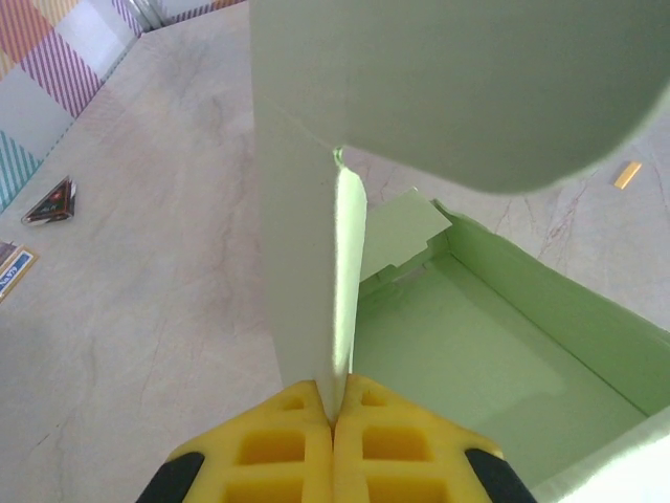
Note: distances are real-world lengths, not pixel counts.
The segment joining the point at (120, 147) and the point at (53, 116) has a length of 18.9 cm.
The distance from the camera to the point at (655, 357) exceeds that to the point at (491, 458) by 8.2 cm.
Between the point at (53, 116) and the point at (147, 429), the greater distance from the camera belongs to the point at (53, 116).
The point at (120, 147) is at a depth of 46.3 cm.
